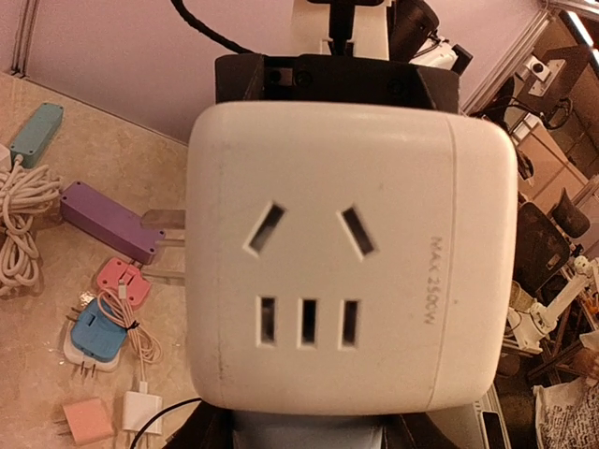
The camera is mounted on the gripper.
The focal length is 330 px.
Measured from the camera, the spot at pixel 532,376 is two hundred fifteen centimetres away.
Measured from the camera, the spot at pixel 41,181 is thirty-three centimetres away.
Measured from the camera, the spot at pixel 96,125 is fifty-five centimetres away.
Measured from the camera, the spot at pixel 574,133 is three hundred thirty-one centimetres away.
